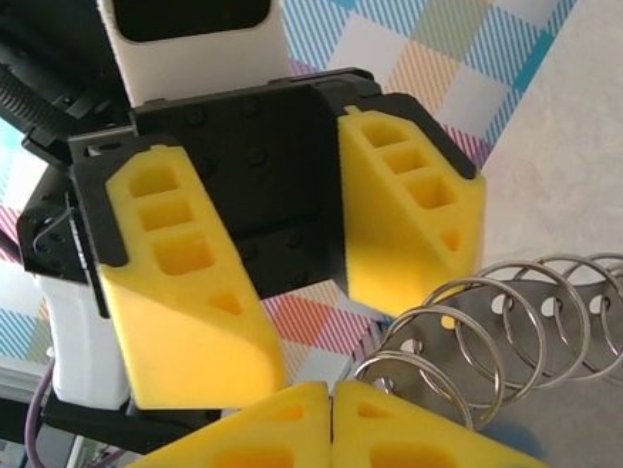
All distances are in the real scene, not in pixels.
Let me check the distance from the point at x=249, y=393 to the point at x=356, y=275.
about 7.1 cm
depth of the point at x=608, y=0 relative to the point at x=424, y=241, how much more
about 50.4 cm
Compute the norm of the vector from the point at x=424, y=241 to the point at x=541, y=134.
about 61.8 cm
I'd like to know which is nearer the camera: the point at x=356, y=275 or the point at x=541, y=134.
the point at x=356, y=275
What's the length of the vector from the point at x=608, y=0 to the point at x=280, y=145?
about 63.3 cm
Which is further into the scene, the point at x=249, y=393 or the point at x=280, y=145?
the point at x=280, y=145
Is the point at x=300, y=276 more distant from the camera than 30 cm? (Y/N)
N
